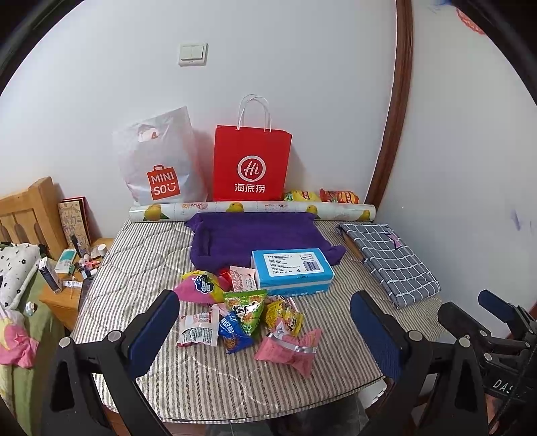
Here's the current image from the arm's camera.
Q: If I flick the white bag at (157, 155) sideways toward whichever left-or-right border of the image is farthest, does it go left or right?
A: right
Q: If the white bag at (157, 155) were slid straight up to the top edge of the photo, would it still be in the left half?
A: yes
